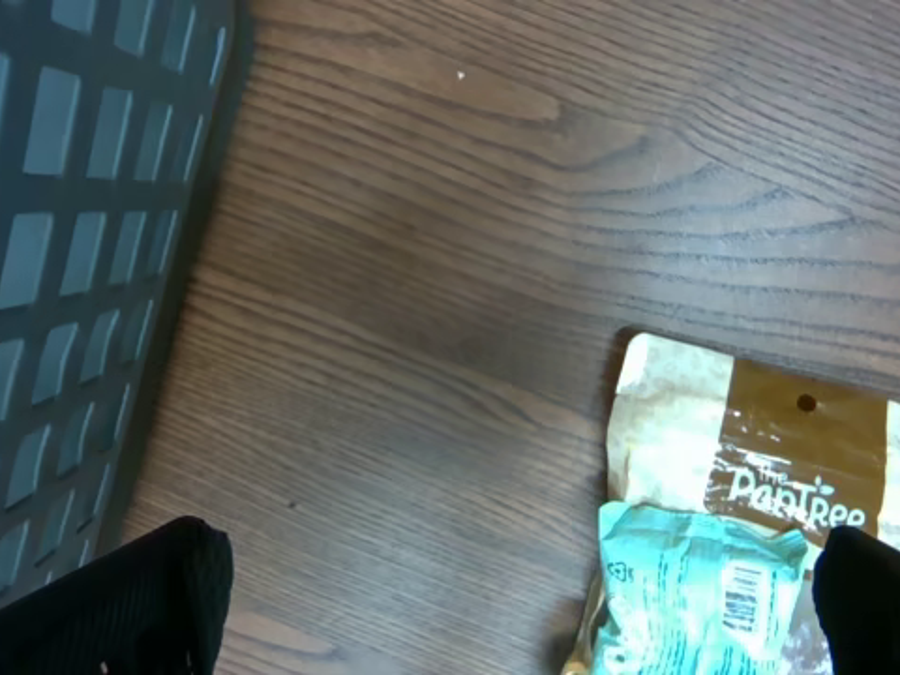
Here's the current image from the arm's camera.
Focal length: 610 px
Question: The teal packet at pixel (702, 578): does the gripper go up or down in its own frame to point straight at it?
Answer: Move down.

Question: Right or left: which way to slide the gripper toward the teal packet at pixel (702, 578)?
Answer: Hmm, right.

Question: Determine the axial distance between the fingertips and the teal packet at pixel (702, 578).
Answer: 10.0 centimetres in the pointing direction.

